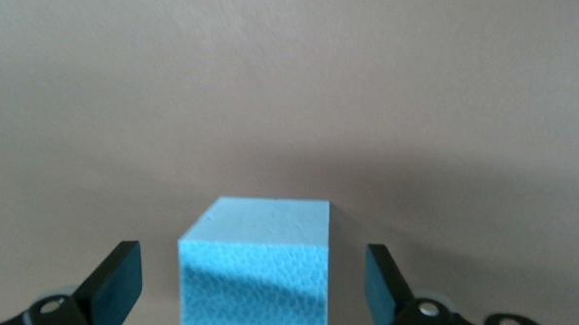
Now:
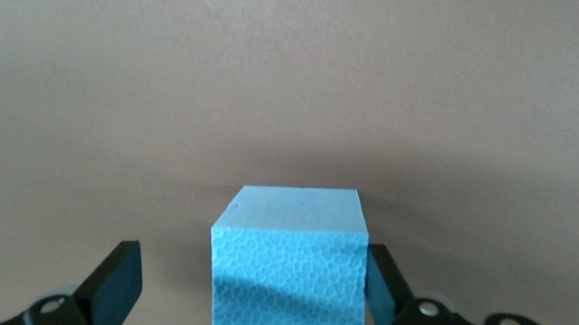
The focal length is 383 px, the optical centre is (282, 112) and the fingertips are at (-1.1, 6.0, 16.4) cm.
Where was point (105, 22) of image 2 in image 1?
[84, 42]
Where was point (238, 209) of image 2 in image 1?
[209, 221]
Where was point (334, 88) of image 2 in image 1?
[303, 102]
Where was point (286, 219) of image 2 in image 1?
[253, 231]
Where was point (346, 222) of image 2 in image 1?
[310, 235]
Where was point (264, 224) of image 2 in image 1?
[231, 237]
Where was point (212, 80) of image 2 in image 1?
[186, 96]
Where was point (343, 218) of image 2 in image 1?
[308, 231]
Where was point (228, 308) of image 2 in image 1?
[196, 318]
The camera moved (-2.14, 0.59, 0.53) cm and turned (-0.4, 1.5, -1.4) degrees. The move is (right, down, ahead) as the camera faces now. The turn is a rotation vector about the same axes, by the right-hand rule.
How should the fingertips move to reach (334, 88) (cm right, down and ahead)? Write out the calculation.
Same point in image 1: (303, 102)
Lens distortion: small
Corrected for the turn = (303, 102) rotated by (0.4, -1.5, 1.4) degrees = (293, 100)
Shift in x = 293 - 334 = -41 px
Pixels from centre = 293 - 282 = 11 px
Depth = (focal length * move right - pixels from centre * move ahead) / shift = (383 * (-2.14) - 11 * 0.53) / (-41) = (-819.62 - 5.83) / (-41) = -825.45 / (-41) = 20.1 cm
Right of the camera = (x - centre x) * depth / focal length = (334 - 282) * 20.1 / 383 = 2.7 cm
Down from the camera = (y - centre y) * depth / focal length = (88 - 112) * 20.1 / 383 = -1.3 cm
Offset = (right, down, depth) - fingertips = (2.7, -1.3, 20.1) - (-1.1, 6.0, 16.4) = (3.8, -7.3, 3.7) cm
Would closing now pinch that exact spot? no
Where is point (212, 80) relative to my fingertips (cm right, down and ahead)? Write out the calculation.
Same point in image 1: (186, 96)
Lens distortion: small
Corrected for the turn = (186, 96) rotated by (0.4, -1.5, 1.4) degrees = (176, 91)
Shift in x = 176 - 212 = -36 px
Pixels from centre = 176 - 282 = -106 px
Depth = (focal length * move right - pixels from centre * move ahead) / shift = (383 * (-2.14) - (-106) * 0.53) / (-36) = (-819.62 - (-56.18)) / (-36) = -763.44 / (-36) = 21.2 cm
Right of the camera = (x - centre x) * depth / focal length = (212 - 282) * 21.2 / 383 = -3.9 cm
Down from the camera = (y - centre y) * depth / focal length = (80 - 112) * 21.2 / 383 = -1.8 cm
Offset = (right, down, depth) - fingertips = (-3.9, -1.8, 21.2) - (-1.1, 6.0, 16.4) = (-2.8, -7.8, 4.8) cm
Would closing now pinch that exact spot? no
